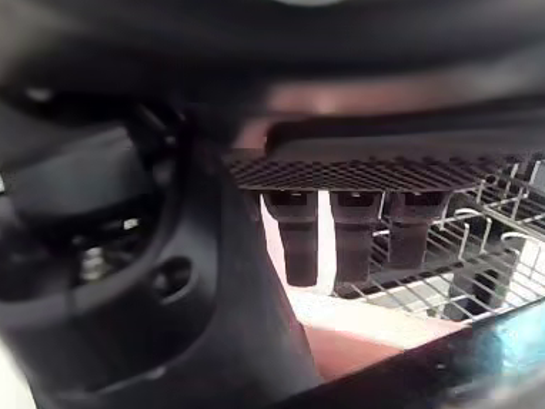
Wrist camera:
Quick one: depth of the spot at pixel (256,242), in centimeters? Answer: around 6.2 centimeters
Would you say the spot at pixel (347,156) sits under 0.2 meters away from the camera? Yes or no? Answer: yes
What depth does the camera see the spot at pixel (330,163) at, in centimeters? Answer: around 7.7 centimeters
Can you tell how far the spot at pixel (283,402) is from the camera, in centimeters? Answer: around 6.4 centimeters
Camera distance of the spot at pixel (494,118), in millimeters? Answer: around 57 millimeters
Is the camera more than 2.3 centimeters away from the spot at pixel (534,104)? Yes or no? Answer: yes
